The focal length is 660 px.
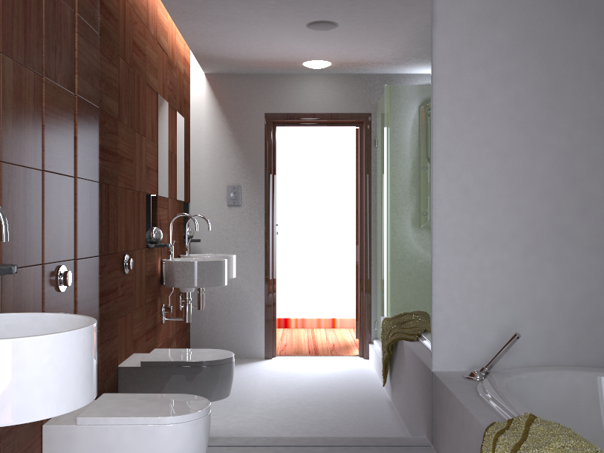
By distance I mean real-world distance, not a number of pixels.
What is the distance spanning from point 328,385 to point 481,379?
0.64 metres

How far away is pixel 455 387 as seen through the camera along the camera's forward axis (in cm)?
259

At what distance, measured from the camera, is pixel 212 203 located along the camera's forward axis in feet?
9.32

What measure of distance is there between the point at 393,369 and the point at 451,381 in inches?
10.6

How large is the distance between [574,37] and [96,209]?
7.19ft

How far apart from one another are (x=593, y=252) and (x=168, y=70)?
6.58ft

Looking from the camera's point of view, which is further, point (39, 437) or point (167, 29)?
point (167, 29)

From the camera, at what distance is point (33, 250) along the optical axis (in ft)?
7.02

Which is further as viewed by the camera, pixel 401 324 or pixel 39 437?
pixel 401 324

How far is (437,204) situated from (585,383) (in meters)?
0.95

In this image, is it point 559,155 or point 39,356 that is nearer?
point 39,356

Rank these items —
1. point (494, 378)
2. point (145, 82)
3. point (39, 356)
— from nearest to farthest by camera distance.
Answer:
point (39, 356), point (494, 378), point (145, 82)

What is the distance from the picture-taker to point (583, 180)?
2.88m

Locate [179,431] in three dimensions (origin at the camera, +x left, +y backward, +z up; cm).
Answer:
(42, -224, -70)

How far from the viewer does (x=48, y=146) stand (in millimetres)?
2265

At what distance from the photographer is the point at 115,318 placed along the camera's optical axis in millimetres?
2838

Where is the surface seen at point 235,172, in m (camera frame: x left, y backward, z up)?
(0.29, -2.84, 0.23)

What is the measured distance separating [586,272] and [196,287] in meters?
1.70

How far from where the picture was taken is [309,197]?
284cm

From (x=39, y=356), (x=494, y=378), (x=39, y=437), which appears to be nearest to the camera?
(x=39, y=356)

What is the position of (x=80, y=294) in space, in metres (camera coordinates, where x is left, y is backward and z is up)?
(0.87, -2.58, -0.27)

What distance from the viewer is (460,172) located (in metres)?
2.87

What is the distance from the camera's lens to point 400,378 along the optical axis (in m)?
2.85
